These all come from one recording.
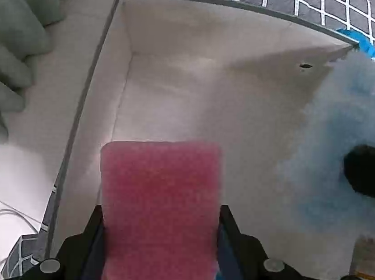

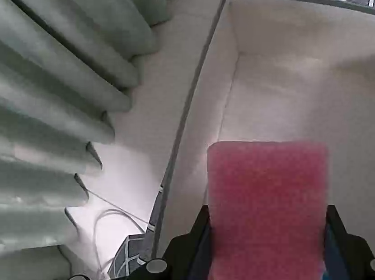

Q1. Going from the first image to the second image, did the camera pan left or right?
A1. left

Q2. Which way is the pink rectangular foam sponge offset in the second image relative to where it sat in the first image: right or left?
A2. right

